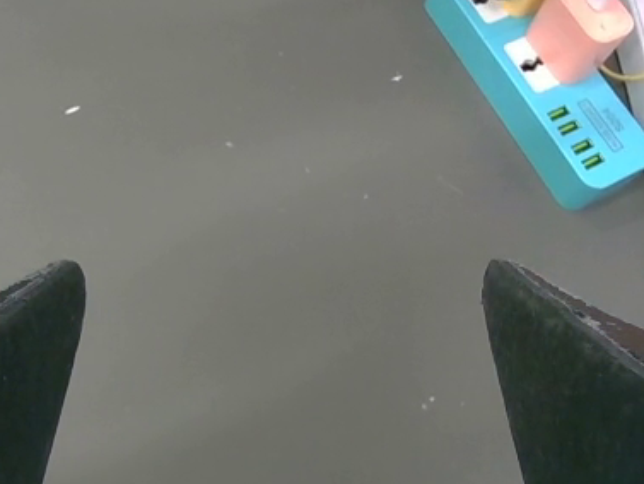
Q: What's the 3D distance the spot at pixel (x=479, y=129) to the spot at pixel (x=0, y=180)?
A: 10.4 inches
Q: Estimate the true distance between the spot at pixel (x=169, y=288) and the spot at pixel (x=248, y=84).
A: 4.9 inches
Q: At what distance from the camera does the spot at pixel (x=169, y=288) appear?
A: 13.3 inches
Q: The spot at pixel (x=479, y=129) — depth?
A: 15.1 inches
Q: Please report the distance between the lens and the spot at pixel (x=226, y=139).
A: 14.4 inches
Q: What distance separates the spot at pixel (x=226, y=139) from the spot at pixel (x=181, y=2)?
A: 3.8 inches
